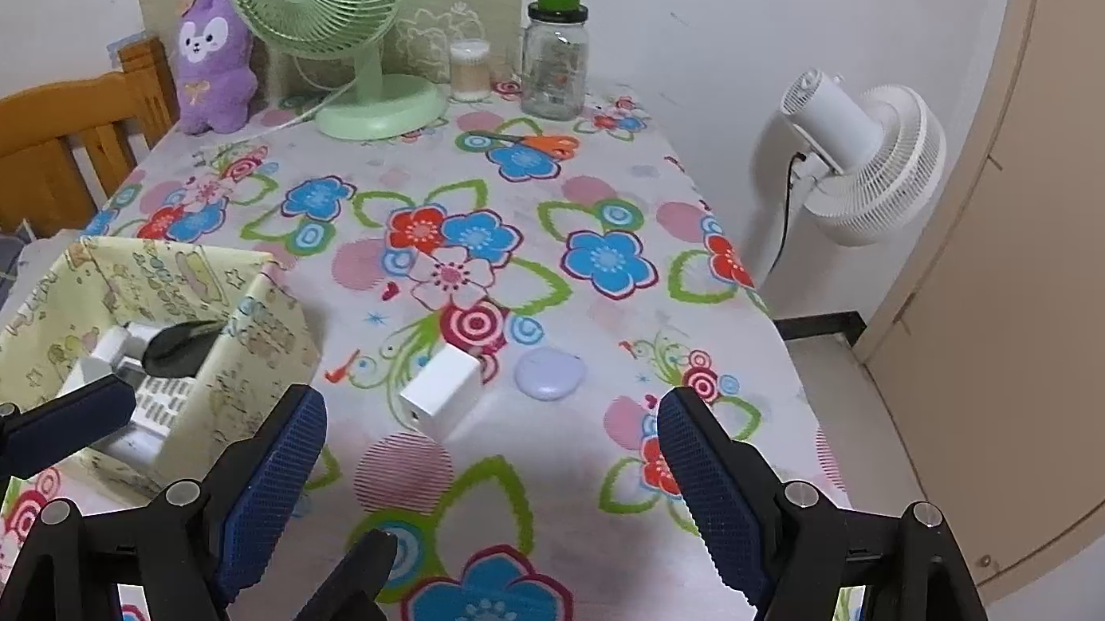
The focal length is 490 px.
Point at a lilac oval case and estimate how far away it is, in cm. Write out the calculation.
Position in the image: (548, 371)
Edge pixels: (516, 363), (579, 385)
Size in pixels = sqrt((579 - 516)**2 + (385 - 363)**2) = 67 px
Real size ~ 4.4 cm
Depth = focal length * real size / size in pixels = 490 * 4.4 / 67 = 32.2 cm
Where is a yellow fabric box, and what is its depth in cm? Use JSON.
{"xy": [256, 354], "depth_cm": 24.0}
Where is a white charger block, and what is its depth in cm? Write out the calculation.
Position in the image: (441, 391)
Edge pixels: (416, 421), (474, 358)
Size in pixels = sqrt((474 - 416)**2 + (421 - 358)**2) = 86 px
Real size ~ 5.0 cm
Depth = focal length * real size / size in pixels = 490 * 5.0 / 86 = 28.5 cm
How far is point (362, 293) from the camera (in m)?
0.374
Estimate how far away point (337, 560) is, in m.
0.223
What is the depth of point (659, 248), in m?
0.412
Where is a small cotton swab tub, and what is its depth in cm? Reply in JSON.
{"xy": [469, 71], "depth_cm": 61.7}
